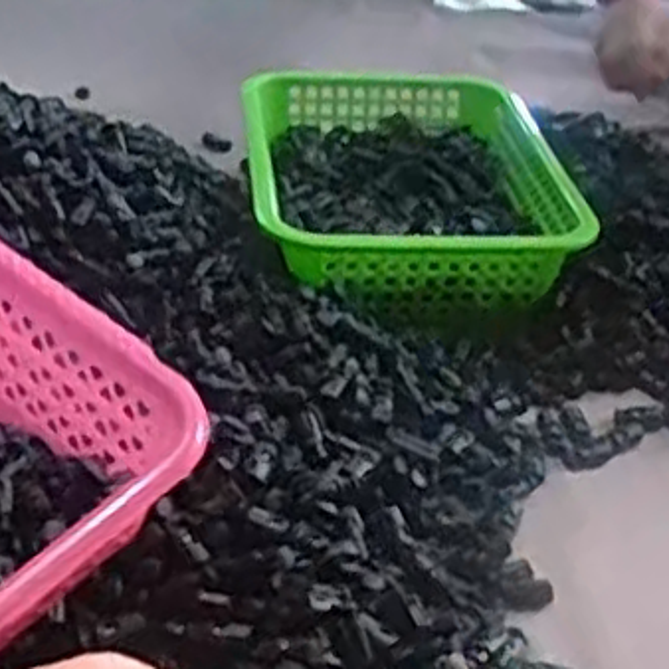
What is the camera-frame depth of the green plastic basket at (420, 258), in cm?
87.5
